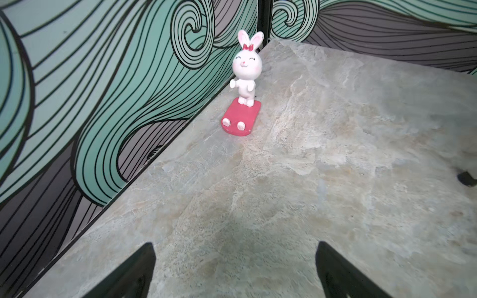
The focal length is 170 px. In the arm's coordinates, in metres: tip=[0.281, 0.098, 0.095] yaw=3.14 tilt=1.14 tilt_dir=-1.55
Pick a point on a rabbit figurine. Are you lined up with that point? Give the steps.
Rabbit figurine: at (246, 70)
Going straight down, the gripper lands at: (239, 269)
Error right in the picture ≈ 0.018 m
Error up in the picture ≈ 0.212 m
Picture right, in the arm's axes = (cos(yaw), sin(yaw)) = (cos(3.14), sin(3.14)) = (-1.000, 0.002)
Picture up, in the arm's axes = (-sin(yaw), cos(yaw)) = (-0.002, -1.000)
Move = error right × picture right + error up × picture up = 0.018 × (-1.000, 0.002) + 0.212 × (-0.002, -1.000) = (-0.018, -0.212) m
Target = tip + move = (0.281, 0.098) + (-0.018, -0.212) = (0.263, -0.114) m
Length of the move = √((-0.018)² + (-0.212)²) = 0.213 m
Lined up (within 0.02 m)? 0.213 ≥ 0.02, so no
